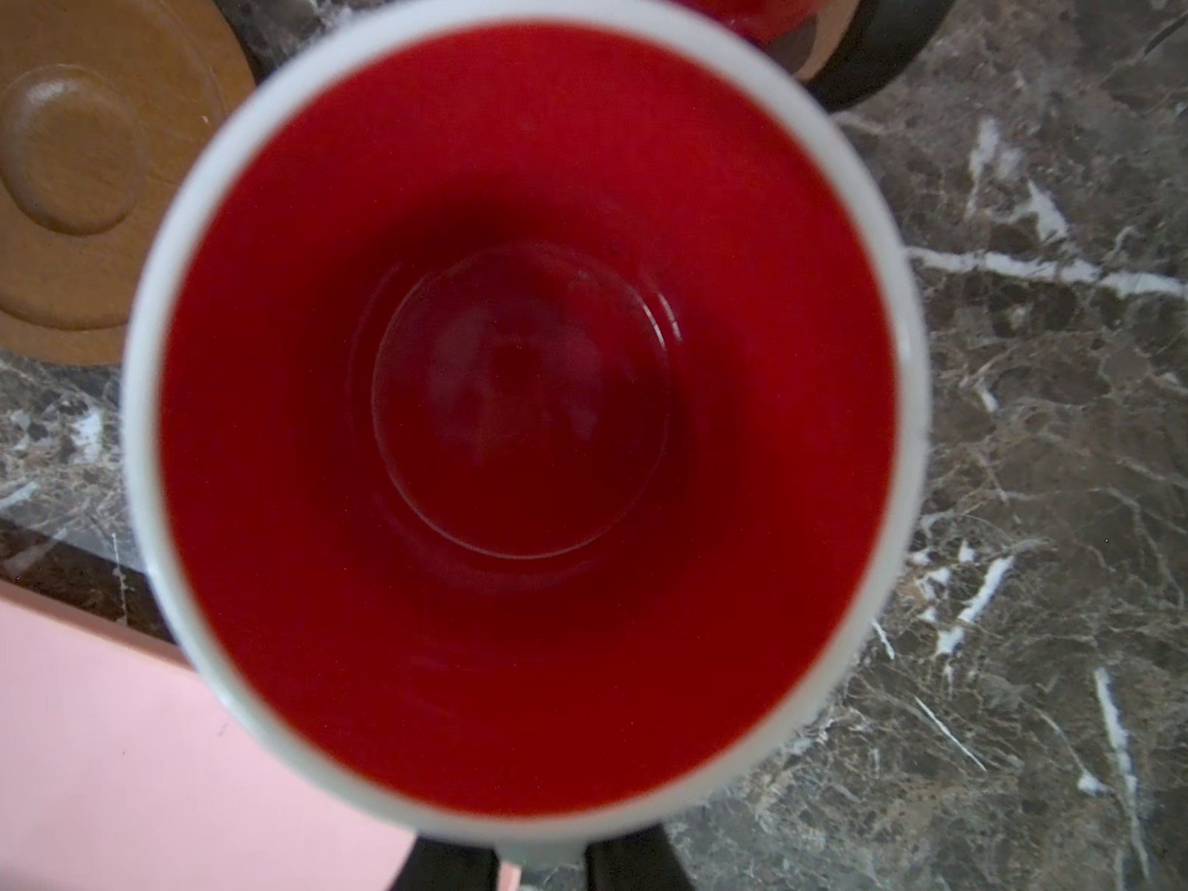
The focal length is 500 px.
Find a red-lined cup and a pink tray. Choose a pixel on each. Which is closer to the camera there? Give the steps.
Red-lined cup: at (525, 387), depth ≈ 12.6 cm
Pink tray: at (40, 759), depth ≈ 16.1 cm
Compare the depths: 12.6 < 16.1
Closer: red-lined cup
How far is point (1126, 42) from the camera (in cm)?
15.2
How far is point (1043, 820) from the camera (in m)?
0.183
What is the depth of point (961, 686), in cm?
17.6
